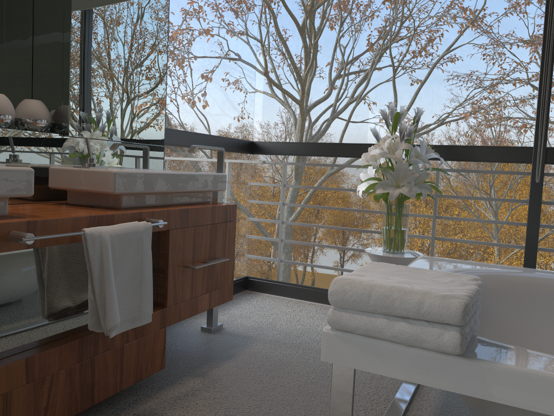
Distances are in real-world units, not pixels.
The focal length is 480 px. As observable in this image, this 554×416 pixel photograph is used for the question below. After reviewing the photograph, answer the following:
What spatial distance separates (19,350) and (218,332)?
4.14 feet

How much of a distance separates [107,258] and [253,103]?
15.1 ft

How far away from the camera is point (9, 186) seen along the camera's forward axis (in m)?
1.37

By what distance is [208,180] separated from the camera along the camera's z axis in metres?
2.24

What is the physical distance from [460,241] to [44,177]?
532 centimetres

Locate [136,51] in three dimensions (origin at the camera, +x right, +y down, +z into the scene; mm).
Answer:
(-675, -725, 2298)

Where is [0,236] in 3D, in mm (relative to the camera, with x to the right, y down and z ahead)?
(-746, 89, 1293)

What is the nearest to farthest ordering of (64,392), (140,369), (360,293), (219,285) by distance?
1. (360,293)
2. (64,392)
3. (140,369)
4. (219,285)

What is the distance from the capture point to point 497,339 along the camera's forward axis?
190cm

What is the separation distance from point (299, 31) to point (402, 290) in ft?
49.5

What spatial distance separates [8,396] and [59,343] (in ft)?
0.67

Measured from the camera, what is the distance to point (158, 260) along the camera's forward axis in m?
1.95

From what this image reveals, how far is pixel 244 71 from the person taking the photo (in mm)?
5726

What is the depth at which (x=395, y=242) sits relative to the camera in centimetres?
249

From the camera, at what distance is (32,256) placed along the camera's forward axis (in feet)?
4.72

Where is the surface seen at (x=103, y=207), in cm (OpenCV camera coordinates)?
(-67, 2, 185)

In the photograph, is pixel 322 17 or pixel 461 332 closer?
pixel 461 332

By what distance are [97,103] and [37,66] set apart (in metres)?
0.29

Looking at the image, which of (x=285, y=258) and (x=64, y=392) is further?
(x=285, y=258)

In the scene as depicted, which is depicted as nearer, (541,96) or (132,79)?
(132,79)

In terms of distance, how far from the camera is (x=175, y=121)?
482cm

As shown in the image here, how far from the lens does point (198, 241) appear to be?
2.11m

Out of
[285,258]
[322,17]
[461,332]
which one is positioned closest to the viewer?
[461,332]
